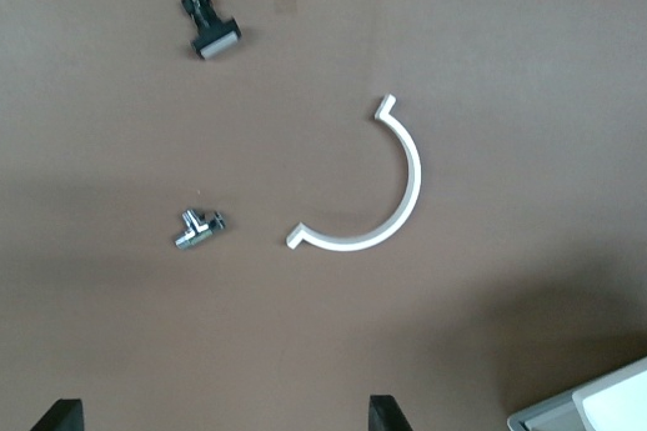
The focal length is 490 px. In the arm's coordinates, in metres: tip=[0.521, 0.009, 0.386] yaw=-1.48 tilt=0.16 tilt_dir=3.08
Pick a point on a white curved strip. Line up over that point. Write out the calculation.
White curved strip: at (301, 232)
Spot straight below the gripper: (258, 197)
Gap right in the image ≈ 0.048 m
Gap up in the image ≈ -0.038 m
Image right, in the arm's axes = (cos(yaw), sin(yaw)) = (cos(-1.48), sin(-1.48)) = (0.091, -0.996)
Image up, in the arm's axes = (-sin(yaw), cos(yaw)) = (0.996, 0.091)
Move = gap right × image right + gap up × image up = 0.048 × (0.091, -0.996) + (-0.038) × (0.996, 0.091) = (-0.033, -0.051) m
Goal = tip + move = (0.521, 0.009) + (-0.033, -0.051) = (0.488, -0.042) m
Distance to move = √((-0.033)² + (-0.051)²) = 0.061 m
Lined up already (within 0.02 m)? 0.061 ≥ 0.02, so no
